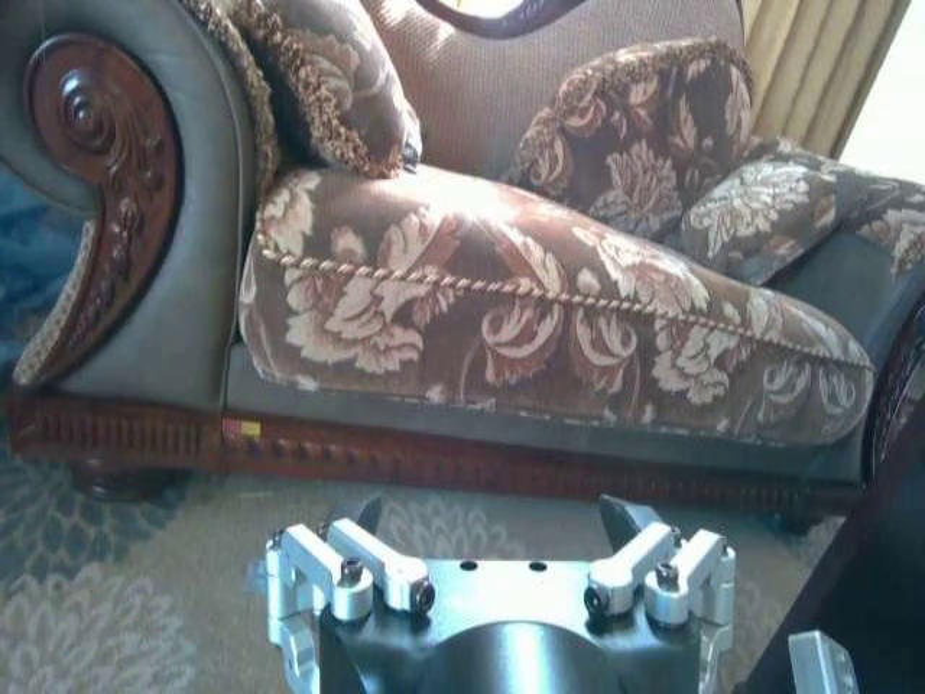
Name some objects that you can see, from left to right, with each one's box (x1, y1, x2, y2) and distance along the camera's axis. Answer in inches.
1. brown floral sofa: [0, 0, 925, 516], 30.1 in
2. beige floral rug: [0, 454, 838, 693], 25.7 in
3. brown floral pillow: [234, 0, 422, 178], 27.7 in
4. brown floral pillow: [506, 39, 752, 241], 53.4 in
5. brown floral pillow: [681, 160, 837, 285], 47.7 in
6. beige curtain: [743, 0, 909, 155], 102.0 in

